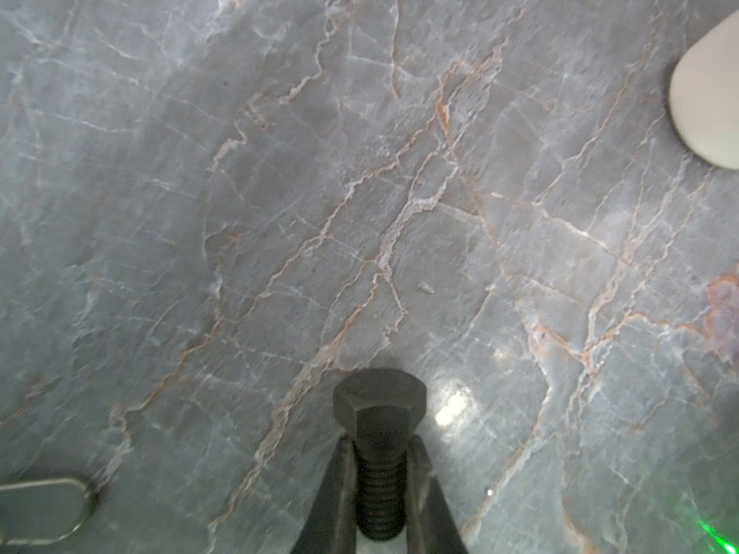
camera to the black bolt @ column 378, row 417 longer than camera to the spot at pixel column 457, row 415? No
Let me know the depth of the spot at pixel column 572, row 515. About 4.0 in
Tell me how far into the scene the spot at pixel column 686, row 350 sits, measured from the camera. About 4.3 in
